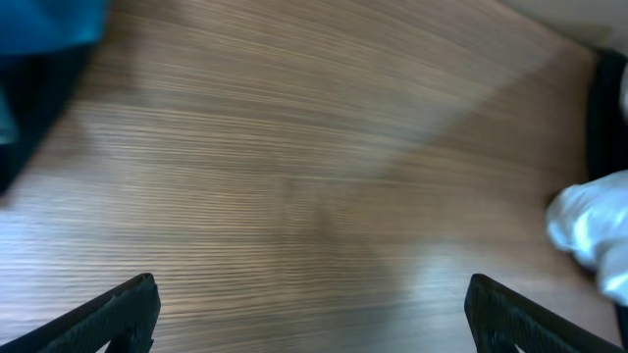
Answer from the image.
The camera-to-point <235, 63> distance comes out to 10 inches.
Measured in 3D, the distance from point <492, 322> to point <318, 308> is 7 inches.
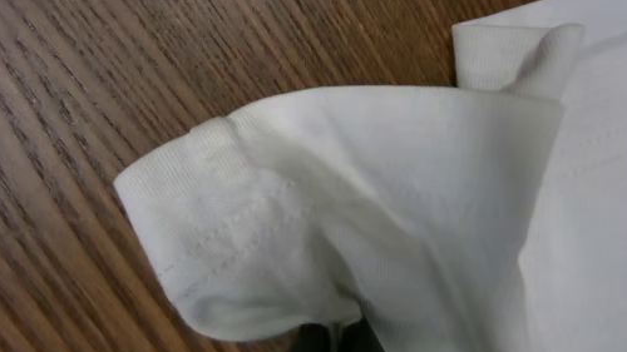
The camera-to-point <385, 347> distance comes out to 4 inches.
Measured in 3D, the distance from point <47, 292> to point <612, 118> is 5 inches.
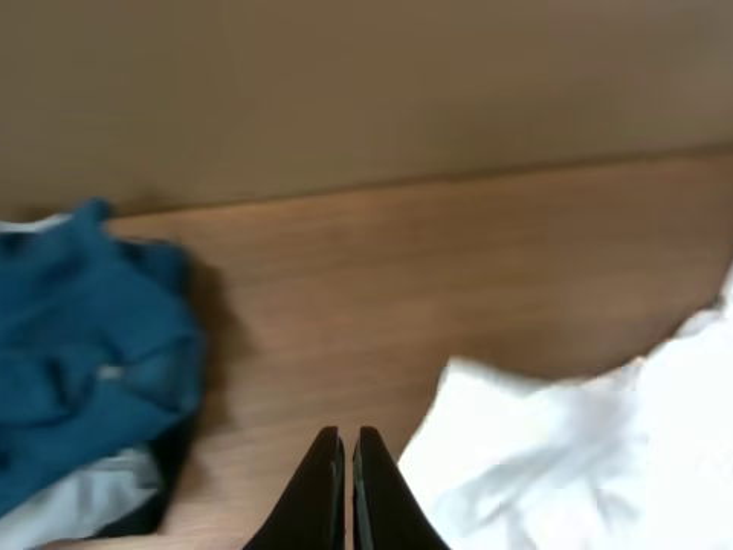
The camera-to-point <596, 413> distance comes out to 17 inches.
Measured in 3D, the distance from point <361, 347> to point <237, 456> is 6 inches.
